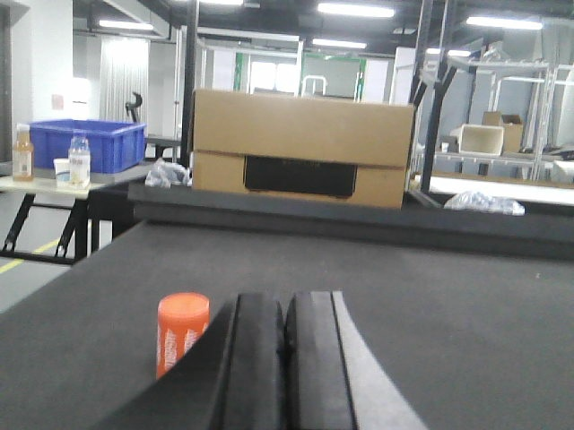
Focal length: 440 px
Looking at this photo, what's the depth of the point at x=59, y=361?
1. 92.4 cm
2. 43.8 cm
2
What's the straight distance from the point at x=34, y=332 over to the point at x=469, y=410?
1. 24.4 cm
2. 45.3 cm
2
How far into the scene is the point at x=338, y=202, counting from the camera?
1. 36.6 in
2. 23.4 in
1
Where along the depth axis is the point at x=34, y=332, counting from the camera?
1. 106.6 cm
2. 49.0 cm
2
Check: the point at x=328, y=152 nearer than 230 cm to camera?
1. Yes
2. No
1
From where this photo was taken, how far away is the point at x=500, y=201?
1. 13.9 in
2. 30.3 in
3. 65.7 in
3
